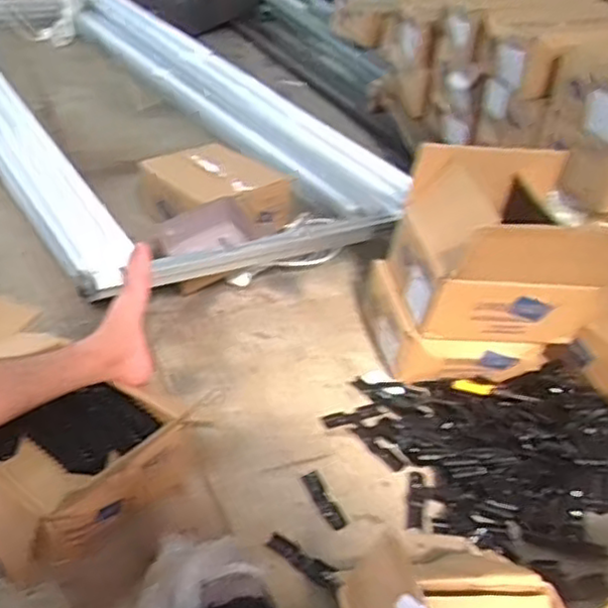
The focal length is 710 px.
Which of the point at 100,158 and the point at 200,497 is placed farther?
the point at 100,158

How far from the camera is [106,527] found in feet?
3.33

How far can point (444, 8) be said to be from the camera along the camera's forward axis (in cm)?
206.0

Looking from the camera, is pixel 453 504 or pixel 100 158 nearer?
pixel 453 504

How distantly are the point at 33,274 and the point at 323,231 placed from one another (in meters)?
0.68

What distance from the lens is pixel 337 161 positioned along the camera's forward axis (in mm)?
1900

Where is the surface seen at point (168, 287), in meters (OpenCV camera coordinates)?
(-0.310, -0.033, 1.587)

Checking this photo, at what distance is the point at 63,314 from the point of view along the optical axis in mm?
1519

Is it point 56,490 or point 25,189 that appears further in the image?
point 25,189

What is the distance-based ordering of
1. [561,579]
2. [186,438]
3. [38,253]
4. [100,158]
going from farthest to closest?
[100,158]
[38,253]
[186,438]
[561,579]

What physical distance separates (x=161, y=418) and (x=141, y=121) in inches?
57.80

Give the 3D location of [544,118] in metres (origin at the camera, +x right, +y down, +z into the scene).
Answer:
(0.519, -0.396, 1.714)

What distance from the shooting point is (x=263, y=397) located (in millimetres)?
1374

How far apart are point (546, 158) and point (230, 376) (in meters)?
0.71

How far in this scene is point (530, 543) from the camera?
3.777ft

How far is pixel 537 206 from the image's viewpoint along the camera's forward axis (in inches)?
58.25

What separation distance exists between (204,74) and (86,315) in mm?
1133

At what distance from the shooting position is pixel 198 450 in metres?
1.21

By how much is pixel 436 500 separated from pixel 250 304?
681mm

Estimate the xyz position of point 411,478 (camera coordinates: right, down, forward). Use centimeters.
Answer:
(18.3, 30.6, 123.1)

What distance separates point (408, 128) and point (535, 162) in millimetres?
968

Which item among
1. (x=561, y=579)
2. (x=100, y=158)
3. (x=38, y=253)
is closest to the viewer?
(x=561, y=579)

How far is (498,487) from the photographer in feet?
3.93
